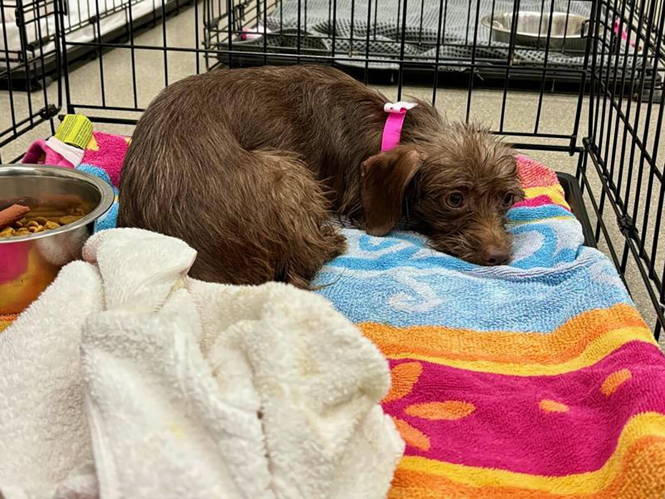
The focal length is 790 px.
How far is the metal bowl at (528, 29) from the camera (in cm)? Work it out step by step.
Edge pixels: (481, 22), (586, 31)
Physical span ≈ 16.9 cm
Span in pixels = √((586 − 481)² + (31 − 22)²) = 105 px
Depth = focal length × physical span / span in pixels = 790 × 16.9 / 105 = 127.2 cm
